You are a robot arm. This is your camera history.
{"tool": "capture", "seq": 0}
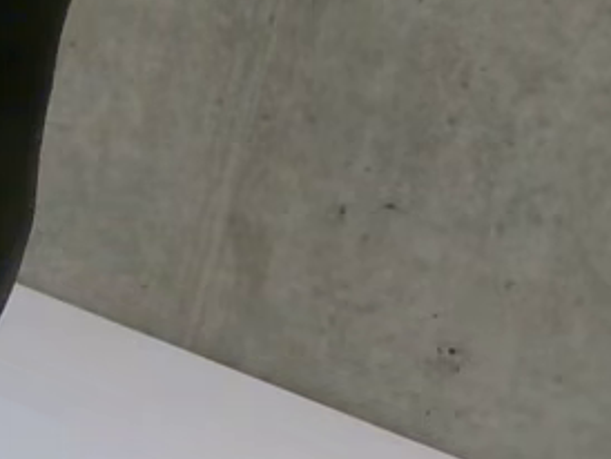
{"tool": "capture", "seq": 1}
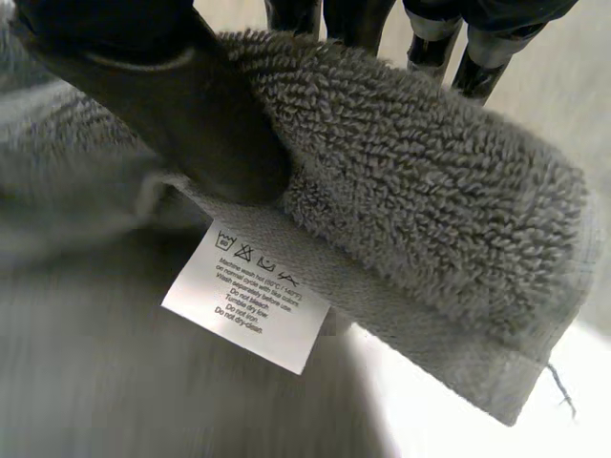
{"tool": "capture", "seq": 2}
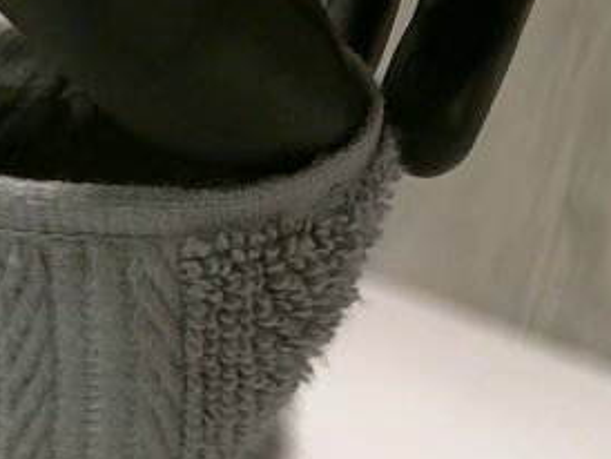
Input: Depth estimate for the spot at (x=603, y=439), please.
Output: About 50.9 centimeters.
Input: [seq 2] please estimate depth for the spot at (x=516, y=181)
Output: About 69.9 centimeters.
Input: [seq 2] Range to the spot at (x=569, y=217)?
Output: It's about 67.2 centimeters away.
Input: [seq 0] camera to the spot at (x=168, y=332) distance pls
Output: About 74.4 centimeters.
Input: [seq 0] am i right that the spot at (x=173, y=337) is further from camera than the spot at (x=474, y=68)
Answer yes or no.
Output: yes
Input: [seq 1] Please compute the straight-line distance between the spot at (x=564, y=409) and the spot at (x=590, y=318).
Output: About 24.3 centimeters, straight-line.
